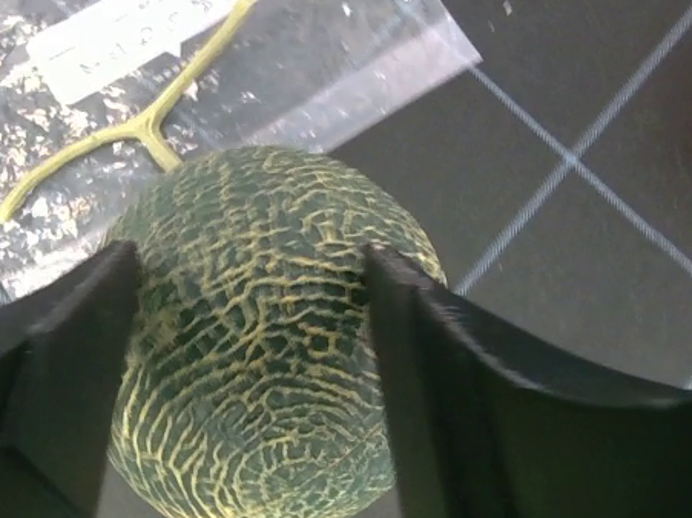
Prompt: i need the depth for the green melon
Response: Around 132 mm.

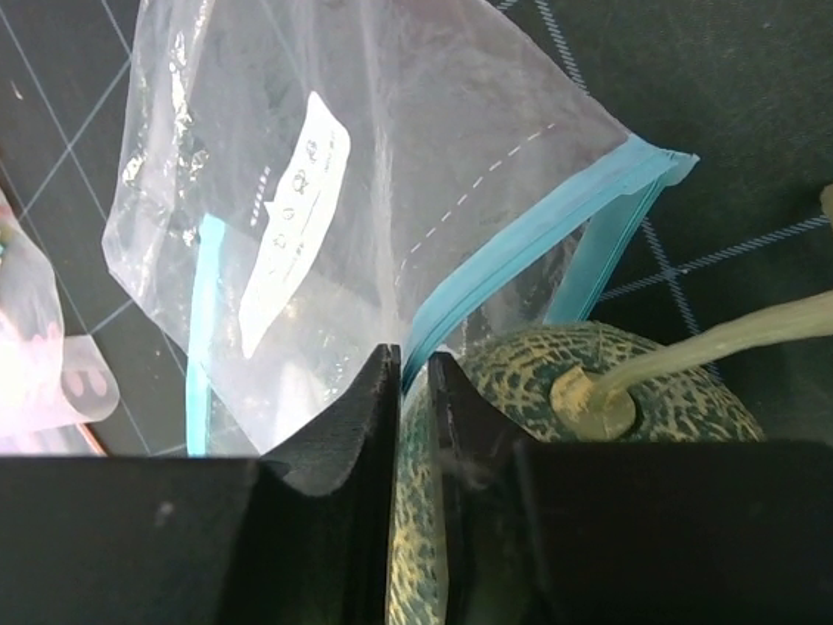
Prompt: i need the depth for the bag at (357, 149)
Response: Around 253 mm.

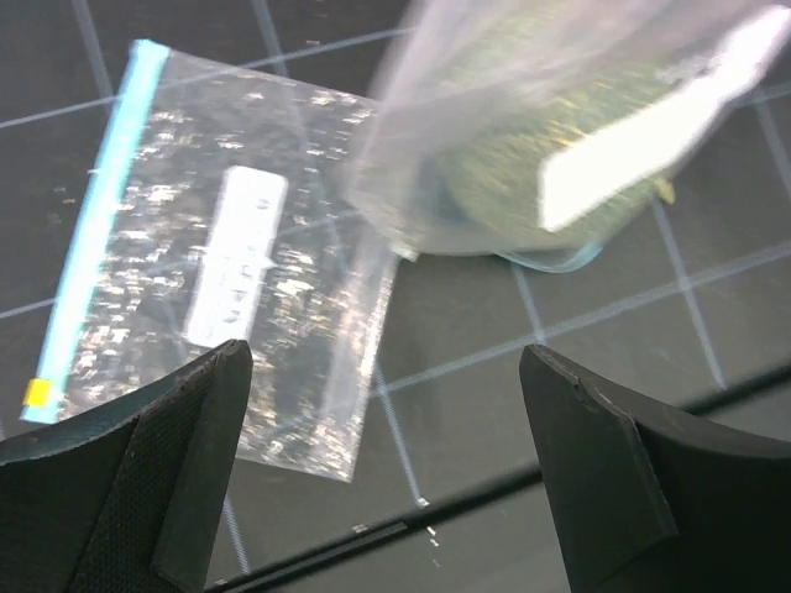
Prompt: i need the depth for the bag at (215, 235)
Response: Around 284 mm.

